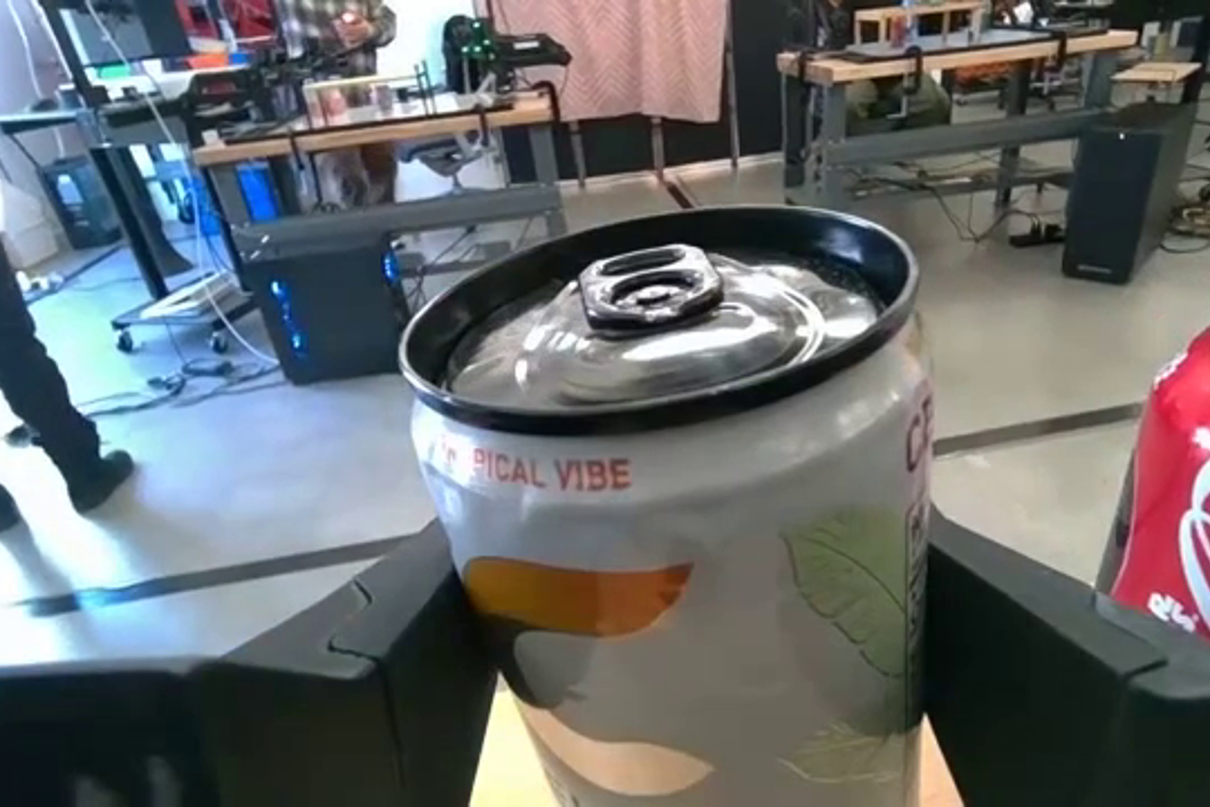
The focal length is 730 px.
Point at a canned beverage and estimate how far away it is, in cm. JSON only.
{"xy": [677, 516], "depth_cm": 6.5}
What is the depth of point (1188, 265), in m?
2.974
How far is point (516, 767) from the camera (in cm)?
20.2
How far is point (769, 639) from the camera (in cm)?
7.1
